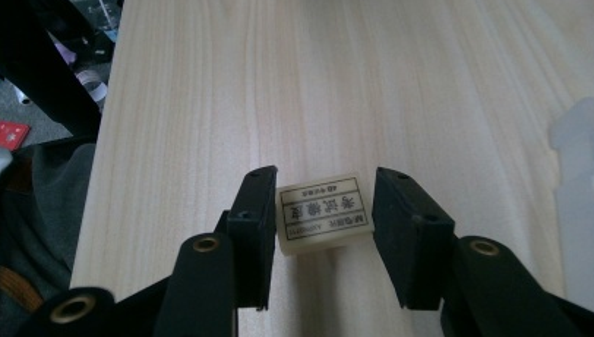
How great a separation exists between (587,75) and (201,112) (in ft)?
0.60

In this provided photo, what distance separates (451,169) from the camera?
137 mm

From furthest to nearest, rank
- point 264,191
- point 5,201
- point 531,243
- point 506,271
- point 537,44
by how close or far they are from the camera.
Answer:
point 5,201 → point 537,44 → point 531,243 → point 264,191 → point 506,271

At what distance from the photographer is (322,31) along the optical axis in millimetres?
173

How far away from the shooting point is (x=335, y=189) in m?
0.12

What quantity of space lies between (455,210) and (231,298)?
107mm

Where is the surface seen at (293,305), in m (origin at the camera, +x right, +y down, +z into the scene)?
(-0.001, 0.053, 0.122)

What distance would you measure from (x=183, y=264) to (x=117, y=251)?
0.10 meters

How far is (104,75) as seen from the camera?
100.1 centimetres

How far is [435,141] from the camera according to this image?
142 mm

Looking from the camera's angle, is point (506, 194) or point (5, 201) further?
point (5, 201)

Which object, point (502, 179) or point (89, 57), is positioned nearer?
point (502, 179)

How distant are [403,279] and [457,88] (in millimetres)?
110

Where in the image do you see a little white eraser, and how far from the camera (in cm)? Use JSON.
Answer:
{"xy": [322, 211], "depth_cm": 12.2}

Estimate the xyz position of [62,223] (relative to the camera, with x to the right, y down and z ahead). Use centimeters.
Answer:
(-17.6, 4.1, 23.4)

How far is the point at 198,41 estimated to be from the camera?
0.18 metres

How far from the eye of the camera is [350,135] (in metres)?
0.15

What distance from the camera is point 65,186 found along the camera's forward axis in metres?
0.25
